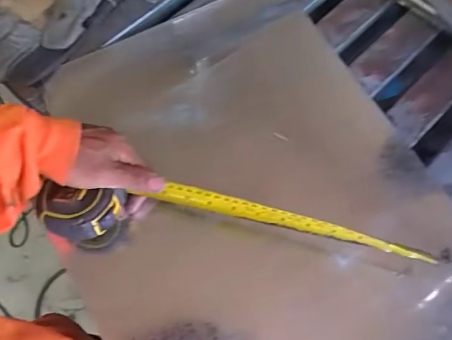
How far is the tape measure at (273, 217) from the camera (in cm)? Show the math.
Opposite edges: (147, 195), (438, 260)
Actual span ≈ 30.0 cm
Span in the image = √((438 − 147)² + (260 − 195)²) = 298 px
Focal length ≈ 410 px
Depth = focal length × actual span ÷ span in the image = 410 × 30.0 ÷ 298 = 41.3 cm
